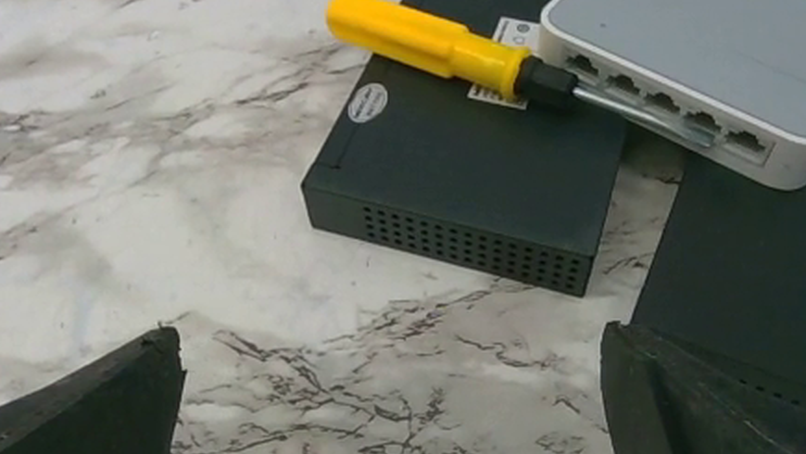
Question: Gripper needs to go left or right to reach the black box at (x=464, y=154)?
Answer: right

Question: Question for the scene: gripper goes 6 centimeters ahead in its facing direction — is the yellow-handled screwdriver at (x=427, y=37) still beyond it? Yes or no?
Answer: yes

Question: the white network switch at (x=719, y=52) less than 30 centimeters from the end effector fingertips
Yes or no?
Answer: yes

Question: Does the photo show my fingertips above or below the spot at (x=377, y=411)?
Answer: above

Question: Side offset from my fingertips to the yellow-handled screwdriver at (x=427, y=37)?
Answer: right: 0.8 centimeters

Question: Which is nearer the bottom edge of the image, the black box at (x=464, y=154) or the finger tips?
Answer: the finger tips

